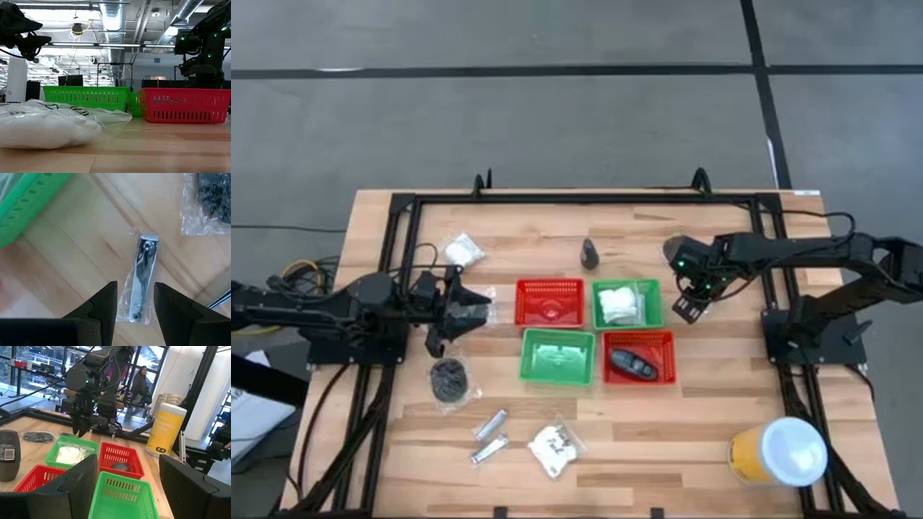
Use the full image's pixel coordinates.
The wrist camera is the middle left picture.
Q: Compute the distance along the gripper's forward axis from the finger tips to the bagged nail clipper @ column 141, row 276. Measure in cm.
A: 2.7
Q: Lateral shift needed to align the end effector with the bagged nail clipper @ column 141, row 276? Measure in cm.
A: 0.7 right
